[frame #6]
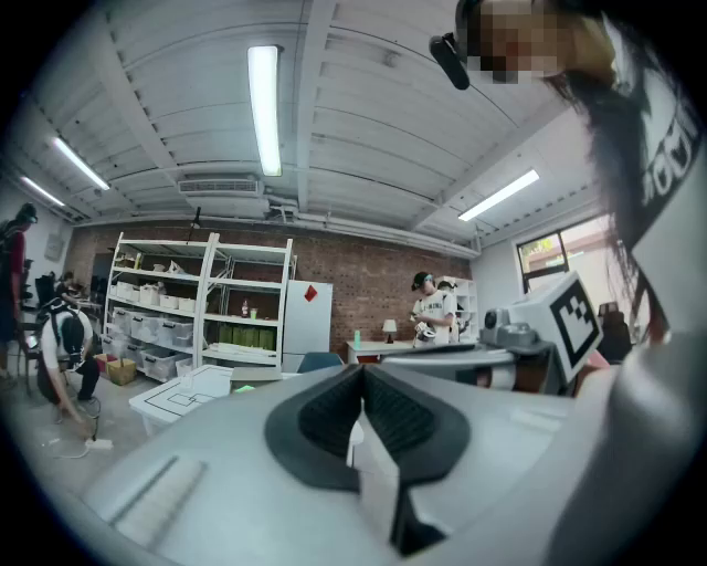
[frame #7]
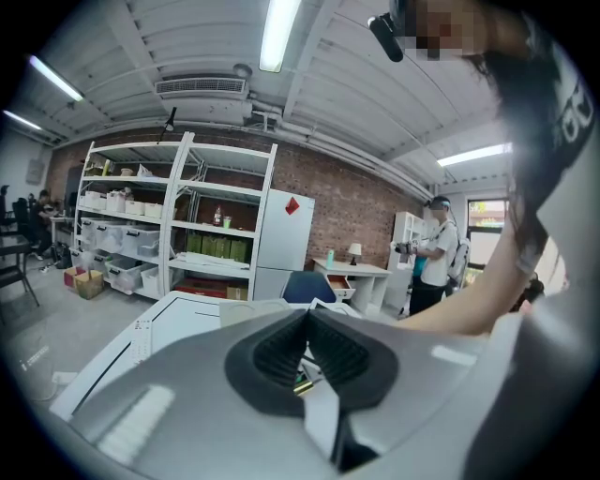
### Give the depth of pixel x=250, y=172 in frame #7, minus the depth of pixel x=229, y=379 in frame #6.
1.20 m

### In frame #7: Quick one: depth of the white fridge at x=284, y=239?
~1.51 m

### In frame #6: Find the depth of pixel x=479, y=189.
~1.89 m

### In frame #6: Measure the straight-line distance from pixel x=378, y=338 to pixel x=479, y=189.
~2.80 m

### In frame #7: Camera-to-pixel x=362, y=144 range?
~2.18 m

